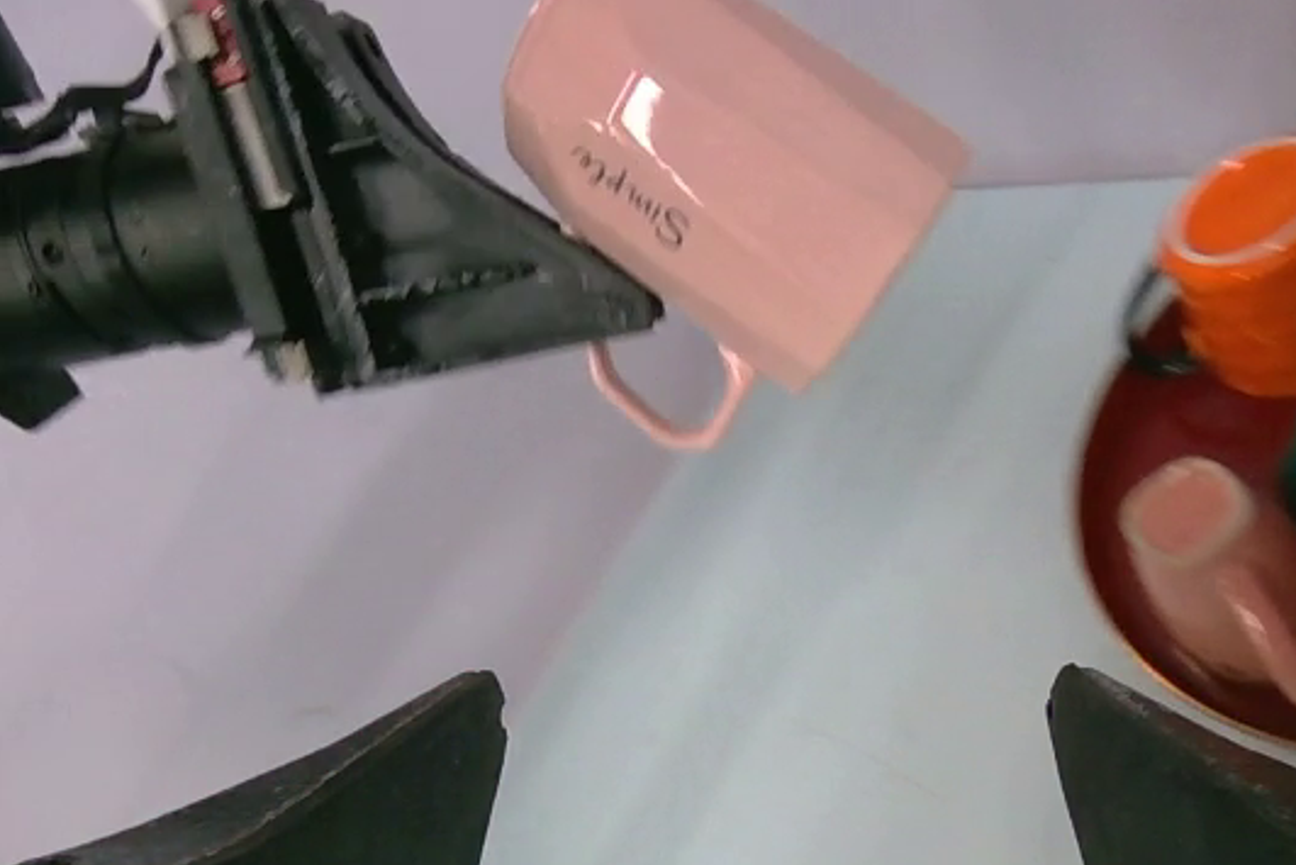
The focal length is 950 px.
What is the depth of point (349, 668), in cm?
75.9
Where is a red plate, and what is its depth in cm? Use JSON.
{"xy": [1153, 417], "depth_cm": 49.6}
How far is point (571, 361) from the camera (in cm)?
79.0
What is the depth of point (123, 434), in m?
0.63
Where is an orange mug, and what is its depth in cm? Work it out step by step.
Pixel: (1246, 244)
Opposite edges: (1218, 374), (1280, 138)
Size in pixels = sqrt((1280 - 1218)^2 + (374 - 138)^2) = 244 px
True size ≈ 10.4 cm
Depth = focal length * true size / size in pixels = 950 * 10.4 / 244 = 40.5 cm
